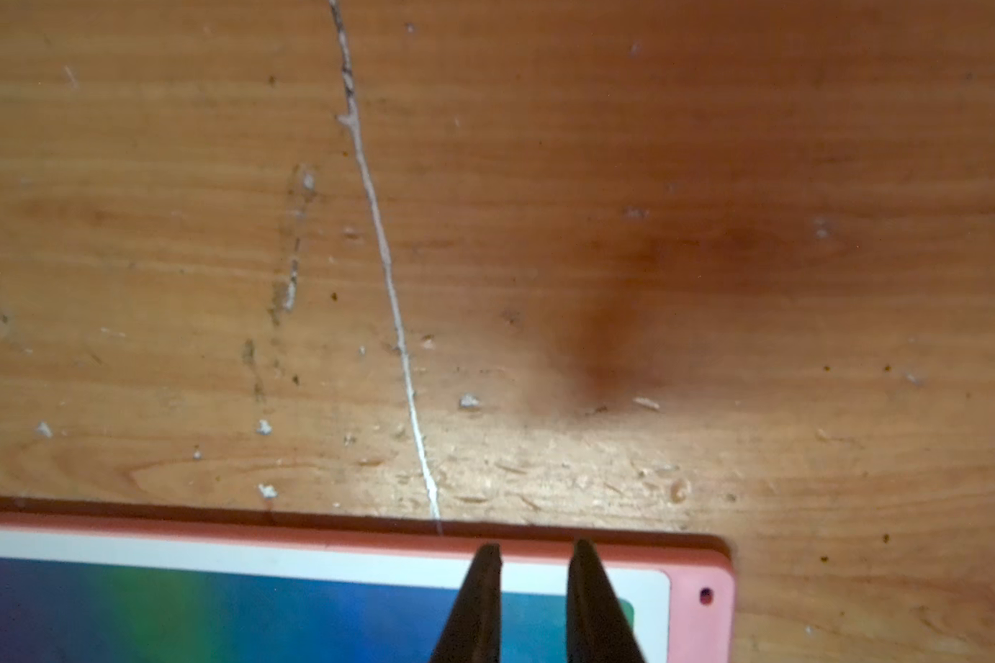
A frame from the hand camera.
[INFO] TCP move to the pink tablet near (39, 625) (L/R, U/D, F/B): left 15.6 cm, then down 6.4 cm, then forward 2.8 cm
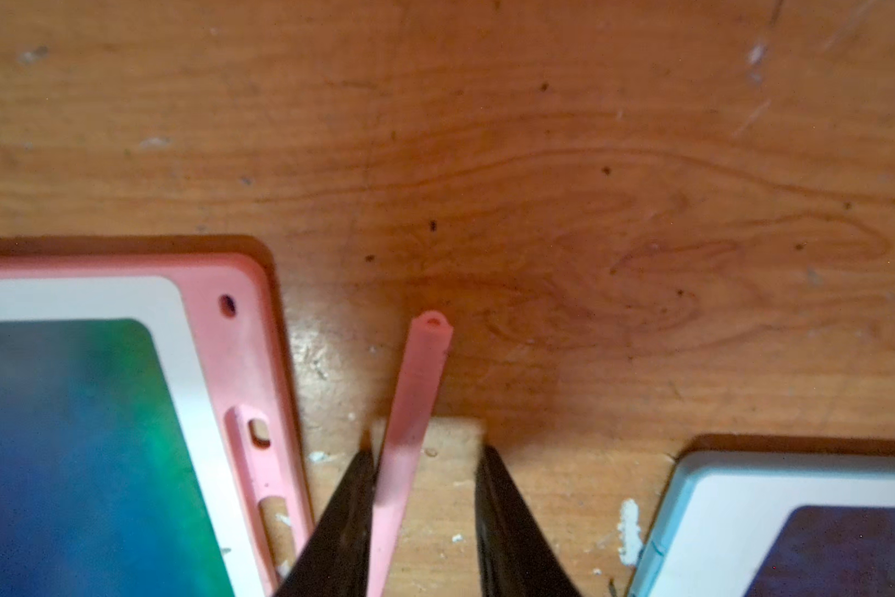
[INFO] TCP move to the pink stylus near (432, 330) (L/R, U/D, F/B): right 0.0 cm, then up 4.0 cm, then forward 0.3 cm
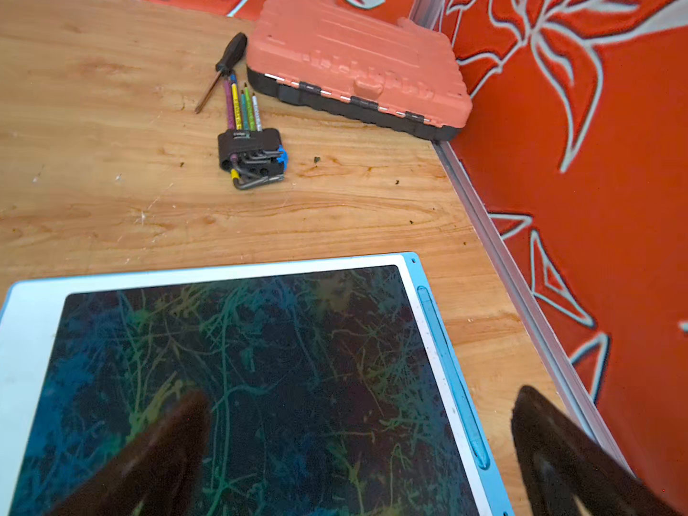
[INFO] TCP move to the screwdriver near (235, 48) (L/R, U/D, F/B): left 15.6 cm, then up 9.2 cm, then forward 36.6 cm
